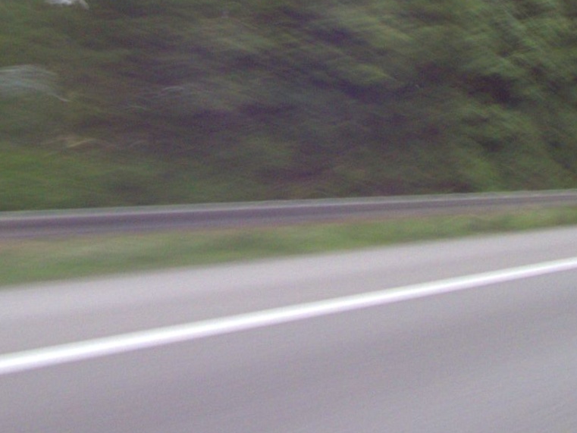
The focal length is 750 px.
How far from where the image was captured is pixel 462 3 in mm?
20968

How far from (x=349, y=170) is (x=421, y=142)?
13.1ft

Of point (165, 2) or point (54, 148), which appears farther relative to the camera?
point (165, 2)

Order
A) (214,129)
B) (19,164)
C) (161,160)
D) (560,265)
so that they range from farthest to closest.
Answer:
(214,129) > (161,160) > (19,164) > (560,265)

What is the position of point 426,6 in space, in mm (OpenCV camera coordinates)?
(3650, -5389, 20109)

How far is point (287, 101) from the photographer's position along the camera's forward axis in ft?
59.4

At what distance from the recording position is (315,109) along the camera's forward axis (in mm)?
19149

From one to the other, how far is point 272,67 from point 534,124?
470 inches

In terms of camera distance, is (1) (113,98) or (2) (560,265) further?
(1) (113,98)

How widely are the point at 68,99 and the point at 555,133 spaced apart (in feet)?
64.1

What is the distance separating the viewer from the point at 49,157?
528 inches

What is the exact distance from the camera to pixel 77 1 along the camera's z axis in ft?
56.7

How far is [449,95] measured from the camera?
76.7 feet

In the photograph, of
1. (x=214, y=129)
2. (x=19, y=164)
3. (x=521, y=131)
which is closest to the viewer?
(x=19, y=164)

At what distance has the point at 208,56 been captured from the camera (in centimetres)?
1568

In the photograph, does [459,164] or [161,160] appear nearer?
[161,160]

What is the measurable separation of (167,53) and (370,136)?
5987mm

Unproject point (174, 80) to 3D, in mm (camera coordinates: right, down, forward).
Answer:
(-2411, -2747, 15529)

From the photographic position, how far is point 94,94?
15.4 meters

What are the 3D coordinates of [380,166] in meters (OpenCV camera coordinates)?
(2.37, -1.28, 20.10)

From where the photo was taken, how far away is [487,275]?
9942mm

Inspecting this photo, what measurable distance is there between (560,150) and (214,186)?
16.3 m

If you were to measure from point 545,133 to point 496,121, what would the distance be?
3.42m
